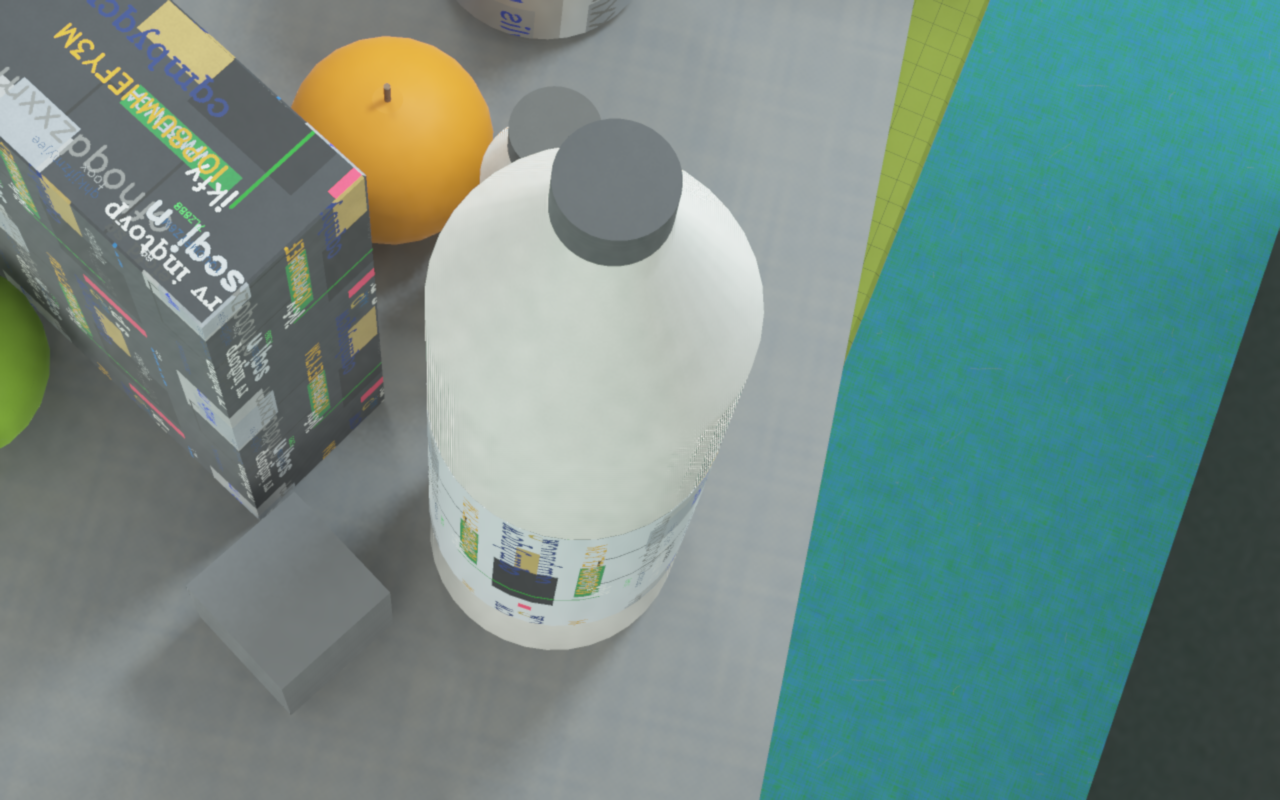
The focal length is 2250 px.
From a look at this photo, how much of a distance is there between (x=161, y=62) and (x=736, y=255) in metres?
0.18

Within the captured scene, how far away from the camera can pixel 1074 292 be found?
1711mm

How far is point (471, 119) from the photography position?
2.586 ft

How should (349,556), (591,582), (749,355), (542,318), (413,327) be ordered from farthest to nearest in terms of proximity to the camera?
1. (413,327)
2. (349,556)
3. (591,582)
4. (749,355)
5. (542,318)

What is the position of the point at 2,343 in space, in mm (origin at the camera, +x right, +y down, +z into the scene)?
(-212, -19, 749)

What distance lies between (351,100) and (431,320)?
222 millimetres

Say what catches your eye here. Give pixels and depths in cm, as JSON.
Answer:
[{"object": "bottle", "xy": [580, 380], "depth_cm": 55.0}]

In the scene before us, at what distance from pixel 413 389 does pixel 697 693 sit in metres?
0.15

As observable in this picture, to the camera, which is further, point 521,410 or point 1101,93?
point 1101,93

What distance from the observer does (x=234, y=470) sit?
0.75m

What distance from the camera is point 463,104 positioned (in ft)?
2.58

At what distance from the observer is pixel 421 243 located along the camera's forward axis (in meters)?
0.83

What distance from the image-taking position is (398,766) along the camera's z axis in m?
0.77

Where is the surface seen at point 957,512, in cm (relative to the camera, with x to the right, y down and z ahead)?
(23.2, 8.2, 164.9)

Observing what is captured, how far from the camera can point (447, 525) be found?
0.71 metres

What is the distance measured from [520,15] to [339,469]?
183 mm

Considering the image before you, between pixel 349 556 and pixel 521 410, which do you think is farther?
pixel 349 556

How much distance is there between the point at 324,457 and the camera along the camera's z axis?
803 mm
